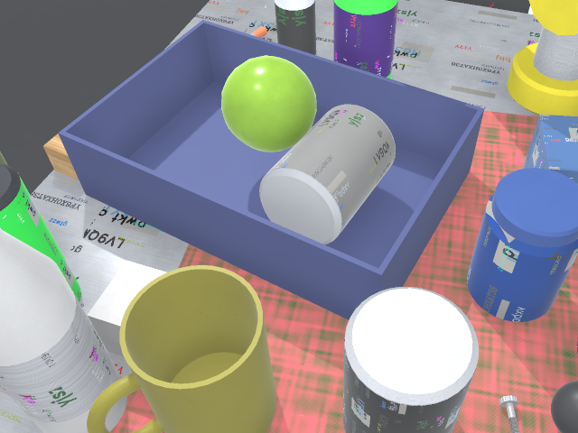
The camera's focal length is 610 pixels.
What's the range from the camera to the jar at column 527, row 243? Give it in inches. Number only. 15.3
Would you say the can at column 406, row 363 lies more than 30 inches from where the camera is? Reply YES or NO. NO.
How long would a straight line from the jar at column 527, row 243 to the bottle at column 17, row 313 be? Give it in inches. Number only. 12.0
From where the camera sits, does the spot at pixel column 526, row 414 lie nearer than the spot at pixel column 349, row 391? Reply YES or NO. NO.
